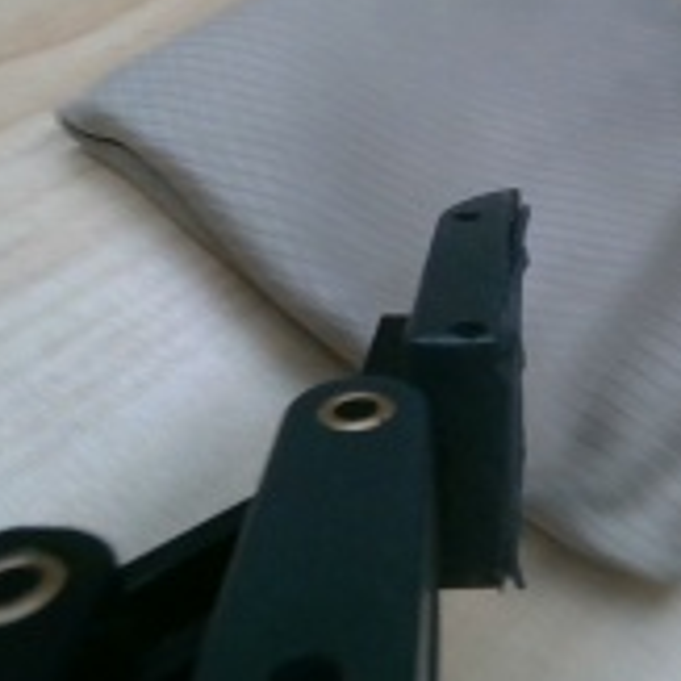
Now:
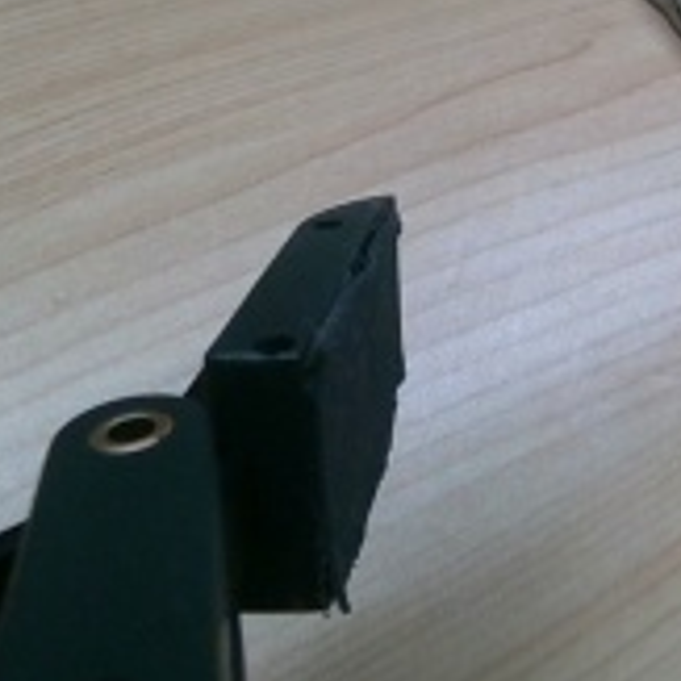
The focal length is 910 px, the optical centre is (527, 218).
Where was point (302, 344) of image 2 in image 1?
on the gripper
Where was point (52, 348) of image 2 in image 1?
out of view
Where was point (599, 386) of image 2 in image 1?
out of view
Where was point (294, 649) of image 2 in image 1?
out of view
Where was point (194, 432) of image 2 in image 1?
on the gripper
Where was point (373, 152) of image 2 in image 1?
out of view
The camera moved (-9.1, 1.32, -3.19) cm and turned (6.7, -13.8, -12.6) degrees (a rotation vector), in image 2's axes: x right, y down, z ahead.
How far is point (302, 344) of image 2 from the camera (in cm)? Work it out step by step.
Same point in image 1: it moves with the camera, so can't triangulate
Depth by eye ≈ 7.1 cm
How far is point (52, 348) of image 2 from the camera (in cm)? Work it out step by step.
Same point in image 1: out of view, so can't triangulate
Depth by eye ≈ 14.4 cm
